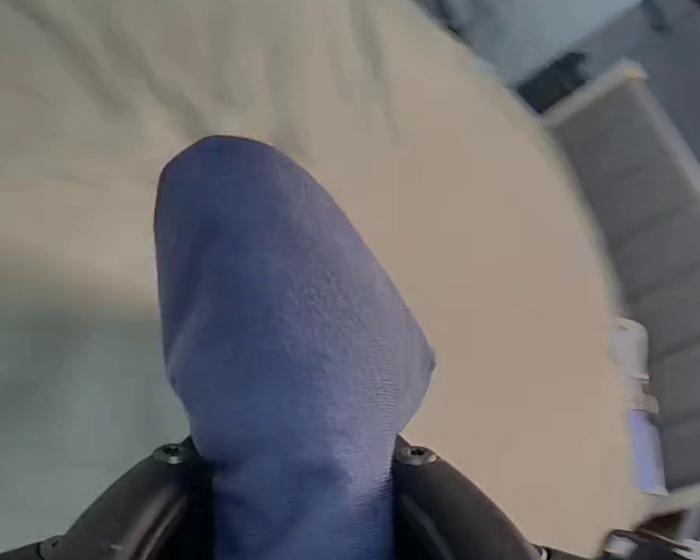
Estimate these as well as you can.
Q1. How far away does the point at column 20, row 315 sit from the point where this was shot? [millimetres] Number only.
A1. 168

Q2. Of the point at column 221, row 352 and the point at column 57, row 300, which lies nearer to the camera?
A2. point at column 221, row 352

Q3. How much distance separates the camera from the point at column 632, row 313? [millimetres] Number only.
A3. 1025

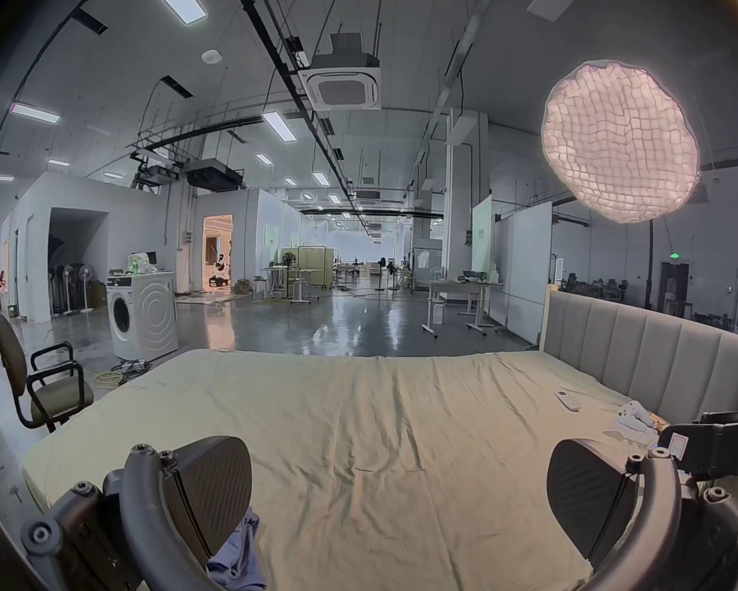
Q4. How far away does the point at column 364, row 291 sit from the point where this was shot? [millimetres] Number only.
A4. 7211

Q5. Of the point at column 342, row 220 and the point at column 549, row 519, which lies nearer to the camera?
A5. point at column 549, row 519

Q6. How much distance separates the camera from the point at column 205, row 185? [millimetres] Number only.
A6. 6142

